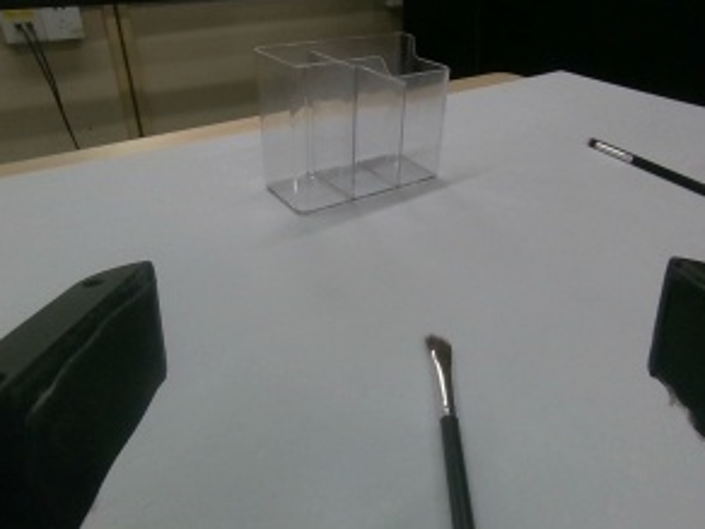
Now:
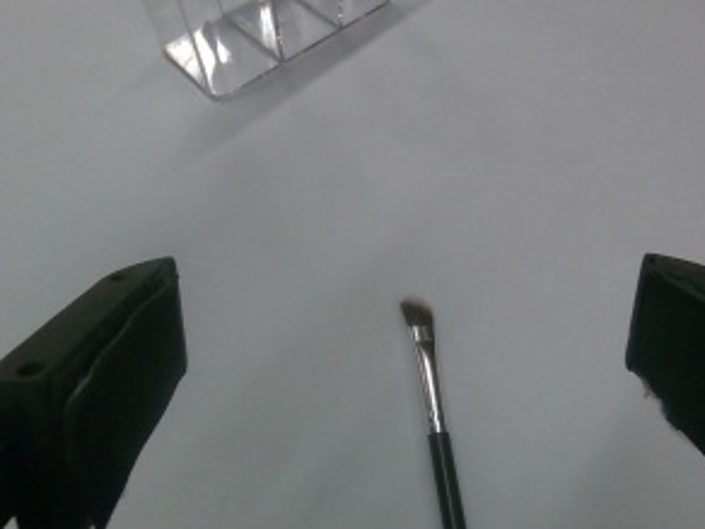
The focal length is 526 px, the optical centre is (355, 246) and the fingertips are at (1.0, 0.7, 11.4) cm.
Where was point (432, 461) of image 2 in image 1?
[442, 440]
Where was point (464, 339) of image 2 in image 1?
[477, 364]
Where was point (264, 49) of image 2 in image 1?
[341, 191]
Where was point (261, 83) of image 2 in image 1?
[335, 209]
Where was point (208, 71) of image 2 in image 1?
[299, 193]
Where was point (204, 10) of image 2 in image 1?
[302, 168]
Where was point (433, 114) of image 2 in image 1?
[464, 236]
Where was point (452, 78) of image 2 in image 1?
[480, 219]
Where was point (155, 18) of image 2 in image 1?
[268, 164]
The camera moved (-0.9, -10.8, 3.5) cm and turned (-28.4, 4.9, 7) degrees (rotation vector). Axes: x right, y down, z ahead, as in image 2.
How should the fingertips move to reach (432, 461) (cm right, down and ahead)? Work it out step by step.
In image 1: (442, 440)
Lens distortion: small
With the camera's turn undone = (442, 440) rotated by (28.4, -4.9, -7) degrees = (398, 162)
Shift in y = 162 − 461 = -299 px
Pixels from centre = 162 − 246 = -84 px
Depth = (focal length × move down − pixels from centre × move ahead) ÷ shift = (526 × (-10.8) − (-84) × 3.5) ÷ (-299) = (-5680.8 − (-294)) ÷ (-299) = -5386.8 ÷ (-299) = 18.0 cm
Right of the camera = (x − centre x) × depth ÷ focal length = (432 − 355) × 18.0 ÷ 526 = 2.6 cm
Down from the camera = (y − centre y) × depth ÷ focal length = (461 − 246) × 18.0 ÷ 526 = 7.4 cm
Offset = (right, down, depth) − fingertips = (2.6, 7.4, 18.0) − (1.0, 0.7, 11.4) = (1.6, 6.7, 6.6) cm
Would closing now pinch that exact spot? no
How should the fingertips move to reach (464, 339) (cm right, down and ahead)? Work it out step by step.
In image 1: (477, 364)
Lens distortion: small
With the camera's turn undone = (477, 364) rotated by (28.4, -4.9, -7) degrees = (429, 85)
Shift in y = 85 − 339 = -254 px
Pixels from centre = 85 − 246 = -161 px
Depth = (focal length × move down − pixels from centre × move ahead) ÷ shift = (526 × (-10.8) − (-161) × 3.5) ÷ (-254) = (-5680.8 − (-563.5)) ÷ (-254) = -5117.3 ÷ (-254) = 20.1 cm
Right of the camera = (x − centre x) × depth ÷ focal length = (464 − 355) × 20.1 ÷ 526 = 4.2 cm
Down from the camera = (y − centre y) × depth ÷ focal length = (339 − 246) × 20.1 ÷ 526 = 3.6 cm
Offset = (right, down, depth) − fingertips = (4.2, 3.6, 20.1) − (1.0, 0.7, 11.4) = (3.2, 2.9, 8.7) cm
Would closing now pinch that exact spot? no
